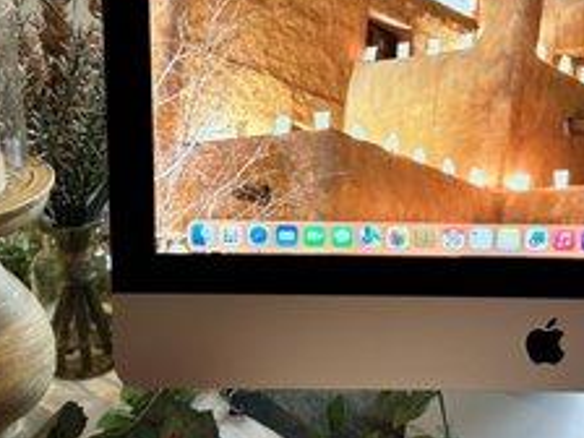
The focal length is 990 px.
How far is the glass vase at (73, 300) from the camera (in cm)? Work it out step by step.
Endpoints: (69, 226), (76, 380)
Actual size ≈ 14.1 cm
Size in pixels = √((76 - 69)² + (380 - 226)²) = 154 px
Distance from the camera = focal length · actual size / size in pixels = 990 · 14.1 / 154 = 90.6 cm
